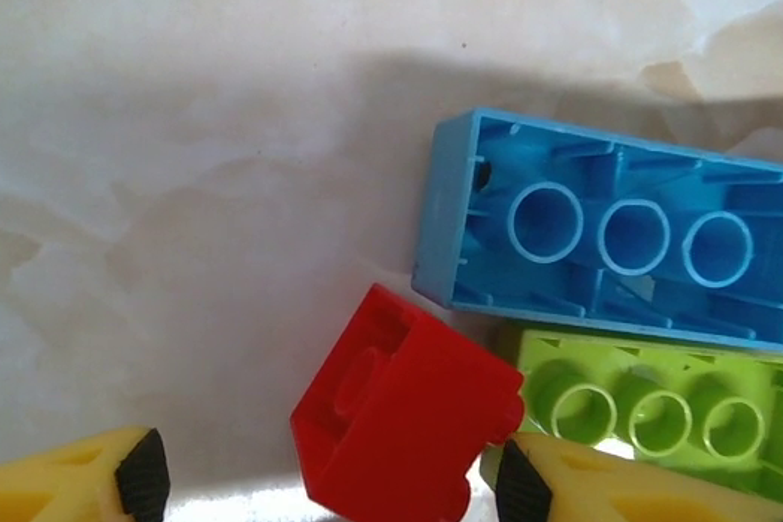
Query: Someone behind the camera is looking at the tilted red brick located at (404,419). Which way should they turn their head to see the lime brick located at (665,404), right or left?
Result: Right
Query: The arm sets a ruler down so it separates the tilted red brick located at (404,419) from the lime brick located at (665,404). Which side of the ruler is the tilted red brick located at (404,419) on in the image, left or right?
Result: Left
